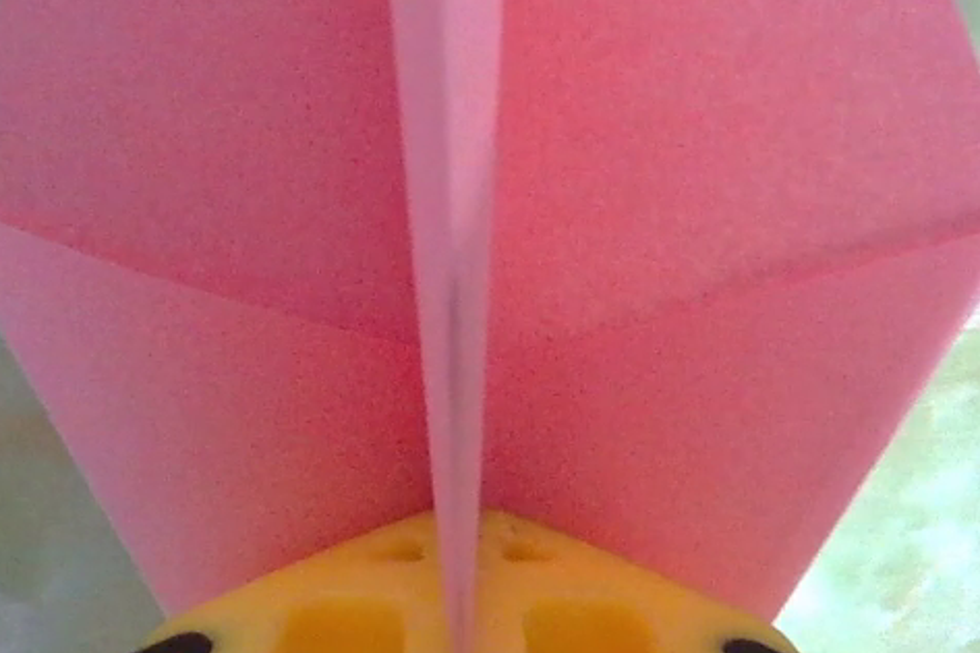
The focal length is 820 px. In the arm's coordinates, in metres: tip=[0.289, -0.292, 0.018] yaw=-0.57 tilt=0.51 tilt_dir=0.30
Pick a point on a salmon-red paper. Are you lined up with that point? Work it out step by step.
Salmon-red paper: at (322, 160)
Going straight down, the gripper lands at: (451, 488)
Offset right in the picture ≈ -0.017 m
Offset up in the picture ≈ 0.040 m
Picture right, in the arm's axes = (cos(yaw), sin(yaw)) = (cos(-0.57), sin(-0.57)) = (0.842, -0.540)
Picture up, in the arm's axes = (-sin(yaw), cos(yaw)) = (0.540, 0.842)
Move = offset right × picture right + offset up × picture up = -0.017 × (0.842, -0.540) + 0.040 × (0.540, 0.842) = (0.007, 0.043) m
New position = tip + move = (0.289, -0.292) + (0.007, 0.043) = (0.296, -0.249) m
Distance to move = √(0.007² + 0.043²) = 0.044 m
Lined up (within 0.02 m)? 0.044 ≥ 0.02, so no
